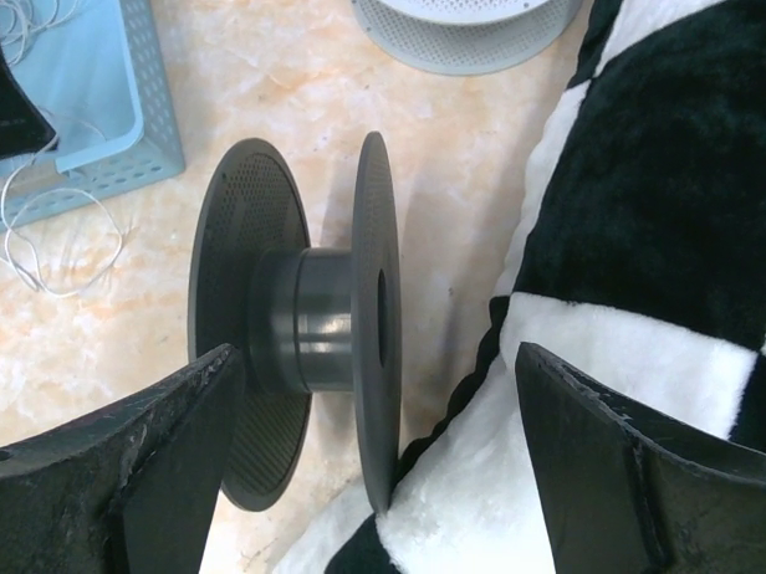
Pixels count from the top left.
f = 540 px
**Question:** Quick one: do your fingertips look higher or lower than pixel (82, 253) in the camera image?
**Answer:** Lower.

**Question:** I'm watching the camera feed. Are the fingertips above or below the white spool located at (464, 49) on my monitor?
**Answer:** Below.

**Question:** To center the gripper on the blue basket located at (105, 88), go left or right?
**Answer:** Left.

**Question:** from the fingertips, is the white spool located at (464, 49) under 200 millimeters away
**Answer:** No.

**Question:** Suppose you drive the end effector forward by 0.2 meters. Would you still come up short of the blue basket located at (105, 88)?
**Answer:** Yes.

